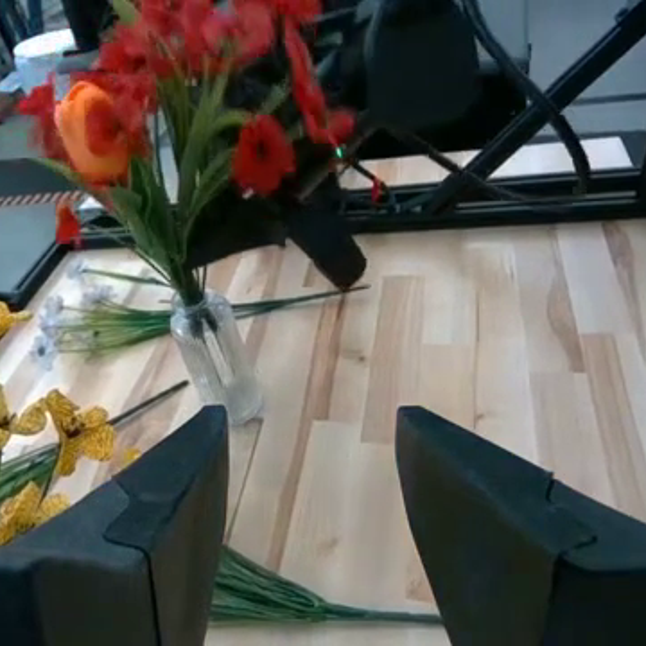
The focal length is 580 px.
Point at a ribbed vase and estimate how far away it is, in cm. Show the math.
Position in the image: (218, 359)
Endpoints: (187, 368), (247, 347)
Apparent span = √((247 − 187)² + (368 − 347)²) = 64 px
Physical span ≈ 4.9 cm
Depth = focal length × physical span / apparent span = 580 × 4.9 / 64 = 44.4 cm
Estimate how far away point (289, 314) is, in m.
0.611
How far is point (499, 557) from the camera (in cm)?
6.9
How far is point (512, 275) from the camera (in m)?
0.578
